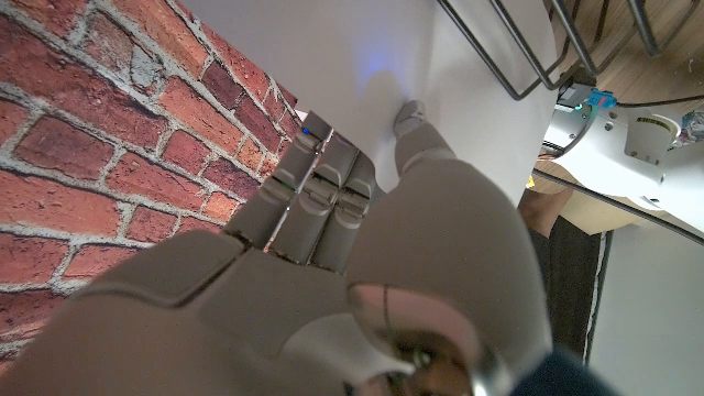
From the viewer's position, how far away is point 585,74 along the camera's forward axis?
233 mm

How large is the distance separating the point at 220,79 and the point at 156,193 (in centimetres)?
22.9

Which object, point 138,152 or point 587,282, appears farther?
point 587,282

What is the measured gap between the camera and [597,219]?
1.471 metres

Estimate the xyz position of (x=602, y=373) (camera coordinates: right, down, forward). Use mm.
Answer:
(1344, 841, 1347)

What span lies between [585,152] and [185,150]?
0.604 metres

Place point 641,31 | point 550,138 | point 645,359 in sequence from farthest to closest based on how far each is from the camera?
1. point 645,359
2. point 550,138
3. point 641,31

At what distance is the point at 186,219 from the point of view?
51.2cm

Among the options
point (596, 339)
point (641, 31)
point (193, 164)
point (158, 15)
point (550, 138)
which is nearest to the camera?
point (641, 31)

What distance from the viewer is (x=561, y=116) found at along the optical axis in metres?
0.265

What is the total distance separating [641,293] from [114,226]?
208.8cm

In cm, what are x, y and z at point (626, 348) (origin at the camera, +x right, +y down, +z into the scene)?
(137.6, 66.5, 125.6)

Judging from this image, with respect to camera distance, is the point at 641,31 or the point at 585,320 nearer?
the point at 641,31

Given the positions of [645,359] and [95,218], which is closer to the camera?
[95,218]

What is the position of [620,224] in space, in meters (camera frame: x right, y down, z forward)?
(1.520, 0.097, 1.414)

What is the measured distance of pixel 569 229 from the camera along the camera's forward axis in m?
1.665

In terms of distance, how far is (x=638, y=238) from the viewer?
1382mm

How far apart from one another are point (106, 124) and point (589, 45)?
25.32 inches

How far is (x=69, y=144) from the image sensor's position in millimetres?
318

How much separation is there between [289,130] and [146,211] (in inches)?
15.93

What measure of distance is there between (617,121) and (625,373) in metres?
1.660

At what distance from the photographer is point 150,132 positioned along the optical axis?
15.80 inches

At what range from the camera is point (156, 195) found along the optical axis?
1.447 feet
